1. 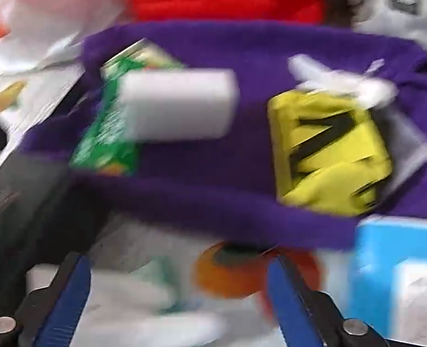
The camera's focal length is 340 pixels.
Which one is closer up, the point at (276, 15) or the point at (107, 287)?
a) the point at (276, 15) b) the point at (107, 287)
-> b
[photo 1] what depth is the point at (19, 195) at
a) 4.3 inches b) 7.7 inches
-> b
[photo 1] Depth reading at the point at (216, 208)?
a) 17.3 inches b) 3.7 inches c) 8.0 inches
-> c
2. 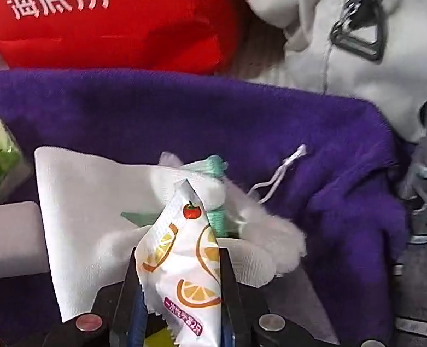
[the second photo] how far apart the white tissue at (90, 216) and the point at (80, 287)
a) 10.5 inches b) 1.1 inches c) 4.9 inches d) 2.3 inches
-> b
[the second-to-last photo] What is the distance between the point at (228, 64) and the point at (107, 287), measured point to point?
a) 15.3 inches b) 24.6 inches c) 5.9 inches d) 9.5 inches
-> d
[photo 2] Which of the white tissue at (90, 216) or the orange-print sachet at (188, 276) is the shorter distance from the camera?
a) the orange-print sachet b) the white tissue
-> a
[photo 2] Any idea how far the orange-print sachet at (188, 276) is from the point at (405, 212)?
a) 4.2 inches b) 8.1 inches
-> a
